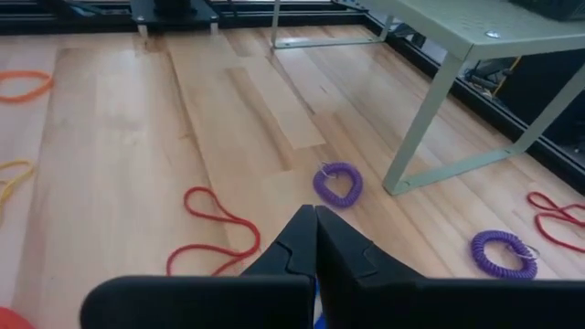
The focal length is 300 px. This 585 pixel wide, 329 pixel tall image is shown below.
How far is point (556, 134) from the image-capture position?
1.843 metres

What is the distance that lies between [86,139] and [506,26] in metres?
0.379

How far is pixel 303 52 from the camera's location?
0.482 metres

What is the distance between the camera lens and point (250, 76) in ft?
1.346

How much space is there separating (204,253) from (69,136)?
18.9cm

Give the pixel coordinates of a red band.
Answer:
(256, 237)

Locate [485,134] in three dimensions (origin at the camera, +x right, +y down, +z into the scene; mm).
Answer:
(262, -42, 392)

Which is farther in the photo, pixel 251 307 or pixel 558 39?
pixel 558 39

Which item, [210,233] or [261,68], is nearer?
[210,233]

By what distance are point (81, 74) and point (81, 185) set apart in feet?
0.603

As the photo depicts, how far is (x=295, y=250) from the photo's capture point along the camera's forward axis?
0.228ft

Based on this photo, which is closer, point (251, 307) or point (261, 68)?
point (251, 307)

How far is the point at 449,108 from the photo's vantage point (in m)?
0.426

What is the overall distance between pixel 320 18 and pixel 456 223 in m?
0.455

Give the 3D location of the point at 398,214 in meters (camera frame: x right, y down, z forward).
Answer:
(0.102, 0.045, 0.278)

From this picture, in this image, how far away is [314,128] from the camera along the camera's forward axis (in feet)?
1.145

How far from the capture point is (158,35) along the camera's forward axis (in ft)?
1.495

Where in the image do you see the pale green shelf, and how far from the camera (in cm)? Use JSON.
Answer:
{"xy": [475, 26], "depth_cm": 21.2}

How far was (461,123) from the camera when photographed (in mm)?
402
